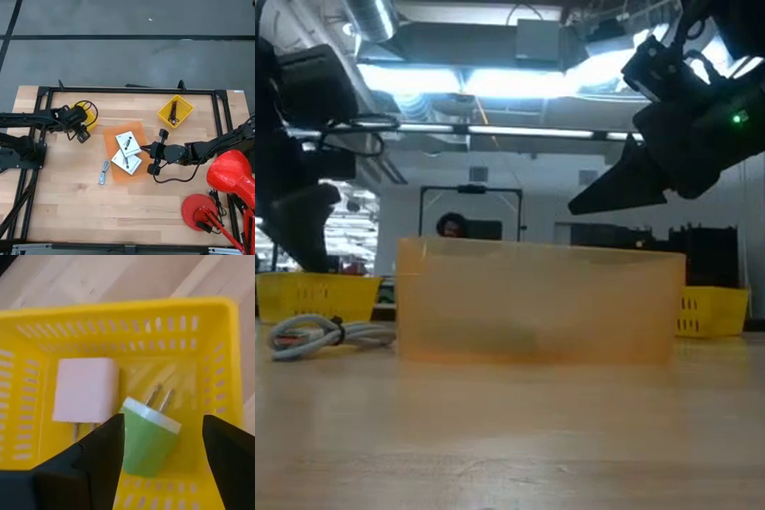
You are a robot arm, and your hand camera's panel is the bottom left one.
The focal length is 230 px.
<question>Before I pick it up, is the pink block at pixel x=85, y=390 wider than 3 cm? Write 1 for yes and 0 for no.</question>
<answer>1</answer>
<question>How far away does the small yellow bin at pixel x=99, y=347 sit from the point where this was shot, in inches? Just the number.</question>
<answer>6.6</answer>
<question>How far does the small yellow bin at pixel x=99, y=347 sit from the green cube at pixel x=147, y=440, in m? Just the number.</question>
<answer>0.076</answer>
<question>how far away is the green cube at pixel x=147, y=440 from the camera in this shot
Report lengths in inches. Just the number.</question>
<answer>5.7</answer>
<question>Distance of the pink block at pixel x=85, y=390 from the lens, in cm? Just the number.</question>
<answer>15.5</answer>
